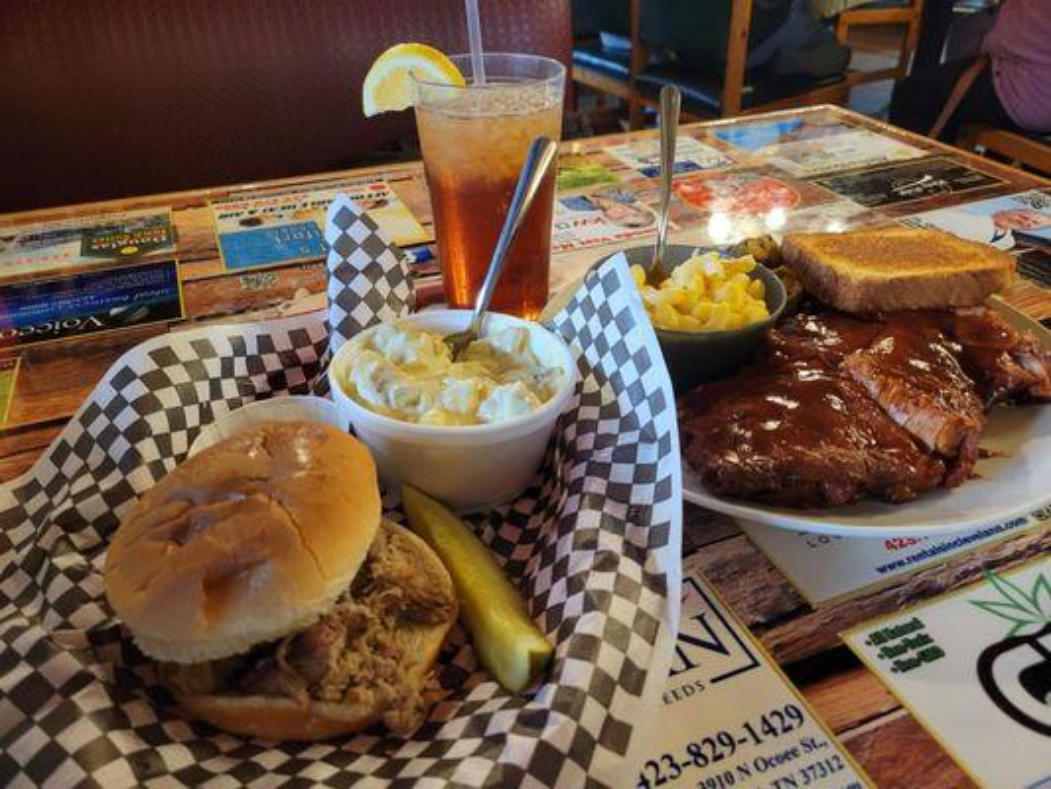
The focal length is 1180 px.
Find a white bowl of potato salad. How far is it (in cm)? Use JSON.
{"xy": [454, 403], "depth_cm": 47.4}
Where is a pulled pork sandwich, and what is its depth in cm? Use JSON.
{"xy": [282, 588], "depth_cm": 39.5}
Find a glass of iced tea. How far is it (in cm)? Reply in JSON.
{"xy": [490, 174], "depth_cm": 58.5}
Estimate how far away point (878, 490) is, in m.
0.463
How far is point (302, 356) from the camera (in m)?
0.559
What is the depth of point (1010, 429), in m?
0.519
